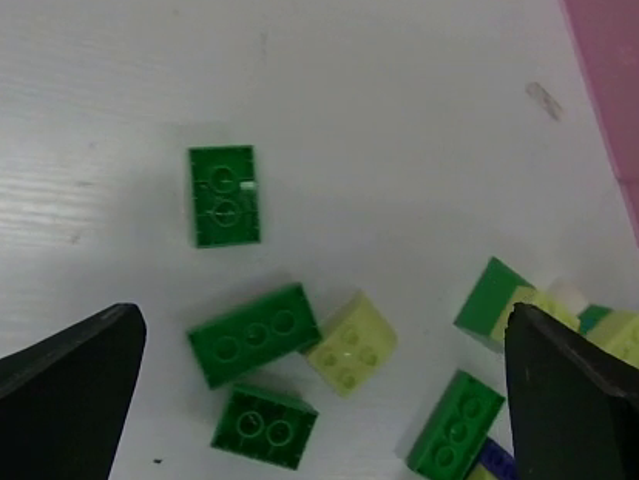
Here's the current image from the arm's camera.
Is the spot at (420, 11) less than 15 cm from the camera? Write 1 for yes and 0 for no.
0
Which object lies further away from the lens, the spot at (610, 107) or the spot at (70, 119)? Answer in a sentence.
The spot at (610, 107) sits farther back.
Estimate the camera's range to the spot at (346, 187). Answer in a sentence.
The camera is 33.0 cm from the spot at (346, 187).
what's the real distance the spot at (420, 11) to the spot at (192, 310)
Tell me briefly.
Somewhere around 20.6 cm.
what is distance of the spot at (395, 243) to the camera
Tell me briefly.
Looks like 34.0 cm.
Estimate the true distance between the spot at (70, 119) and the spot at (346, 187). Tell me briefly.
Around 14.2 cm.
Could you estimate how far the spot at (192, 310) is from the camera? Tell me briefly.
30.7 cm from the camera.
